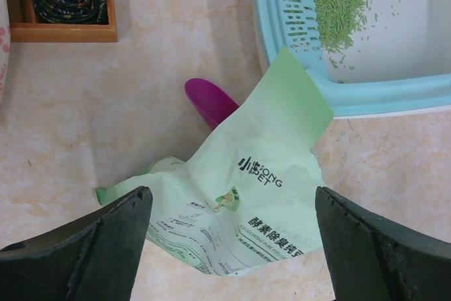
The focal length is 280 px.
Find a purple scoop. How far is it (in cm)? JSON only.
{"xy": [211, 101], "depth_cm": 41.4}
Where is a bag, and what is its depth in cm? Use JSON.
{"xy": [233, 223], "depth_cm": 27.6}
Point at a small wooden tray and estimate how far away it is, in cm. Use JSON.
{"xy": [30, 29], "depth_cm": 32.9}
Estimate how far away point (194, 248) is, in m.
0.35
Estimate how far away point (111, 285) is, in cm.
10.0
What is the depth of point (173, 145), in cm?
43.2
